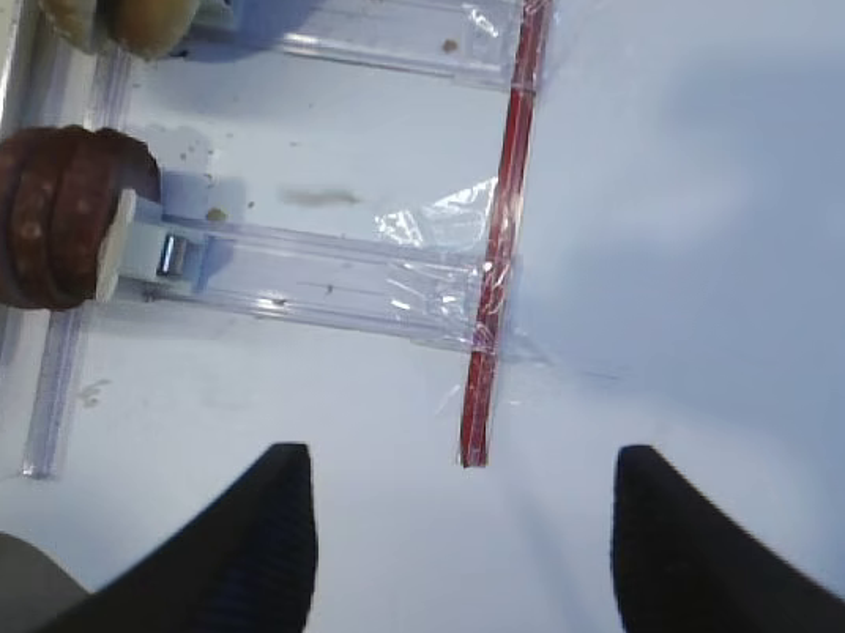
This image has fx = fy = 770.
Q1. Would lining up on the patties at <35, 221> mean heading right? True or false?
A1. false

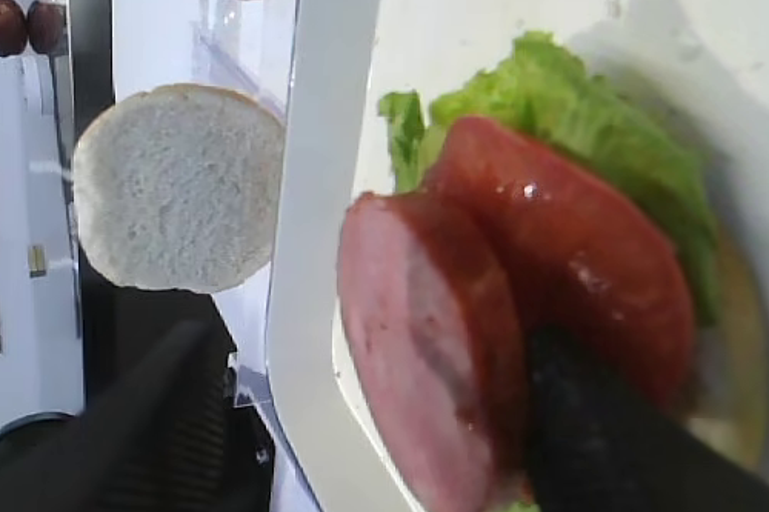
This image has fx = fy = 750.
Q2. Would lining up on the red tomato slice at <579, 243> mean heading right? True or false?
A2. true

